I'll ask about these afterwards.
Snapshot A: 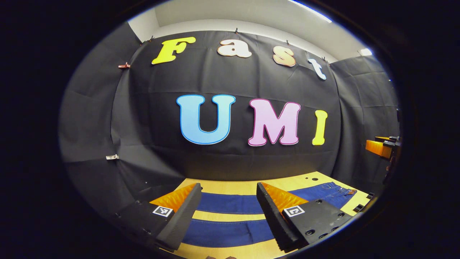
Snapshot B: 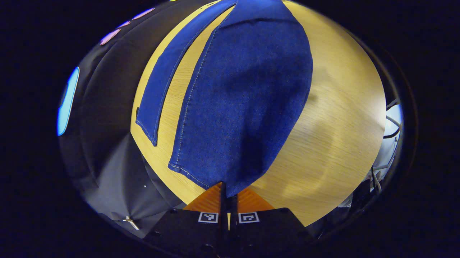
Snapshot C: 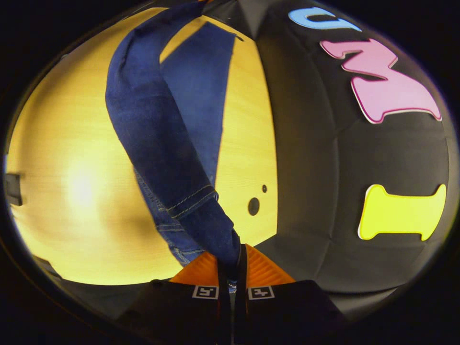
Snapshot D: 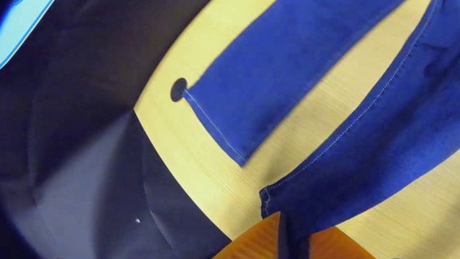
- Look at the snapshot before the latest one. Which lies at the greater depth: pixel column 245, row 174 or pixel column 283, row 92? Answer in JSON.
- {"result": "pixel column 283, row 92"}
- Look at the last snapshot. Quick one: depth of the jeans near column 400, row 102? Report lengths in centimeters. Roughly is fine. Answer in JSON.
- {"result_cm": 15}
